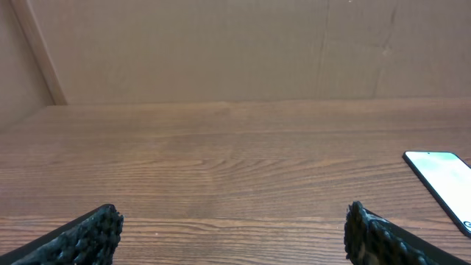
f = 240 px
The fingertips would draw even with the phone at x=442, y=171 after a forward move of 21.4 centimeters.
The phone at x=442, y=171 is positioned to the gripper's right.
